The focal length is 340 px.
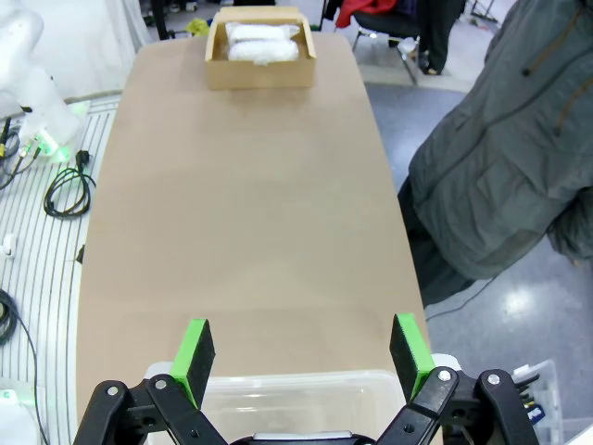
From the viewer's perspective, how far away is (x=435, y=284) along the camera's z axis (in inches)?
32.02

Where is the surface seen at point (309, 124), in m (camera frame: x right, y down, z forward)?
(0.024, -0.225, 0.697)

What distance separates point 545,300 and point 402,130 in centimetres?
134.7

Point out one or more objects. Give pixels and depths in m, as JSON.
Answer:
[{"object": "box", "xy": [259, 71], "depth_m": 0.690}, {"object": "bundles", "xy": [261, 43], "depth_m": 0.684}]

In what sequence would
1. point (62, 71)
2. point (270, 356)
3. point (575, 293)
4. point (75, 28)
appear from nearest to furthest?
point (270, 356) → point (75, 28) → point (62, 71) → point (575, 293)

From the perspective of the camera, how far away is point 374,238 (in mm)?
592

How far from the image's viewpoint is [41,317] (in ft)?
1.968

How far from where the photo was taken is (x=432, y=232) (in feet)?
2.351

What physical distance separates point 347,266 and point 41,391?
2.348 feet

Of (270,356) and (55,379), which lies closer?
(270,356)

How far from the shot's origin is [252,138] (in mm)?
670

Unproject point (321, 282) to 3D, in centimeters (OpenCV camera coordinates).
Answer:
(4.0, 8.5, 55.0)

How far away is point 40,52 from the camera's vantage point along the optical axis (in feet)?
4.231

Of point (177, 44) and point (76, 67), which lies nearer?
point (177, 44)

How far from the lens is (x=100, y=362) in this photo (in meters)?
0.458

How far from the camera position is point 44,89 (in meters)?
0.634

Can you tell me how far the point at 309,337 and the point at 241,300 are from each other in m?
0.122

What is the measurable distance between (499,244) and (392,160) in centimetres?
132.9
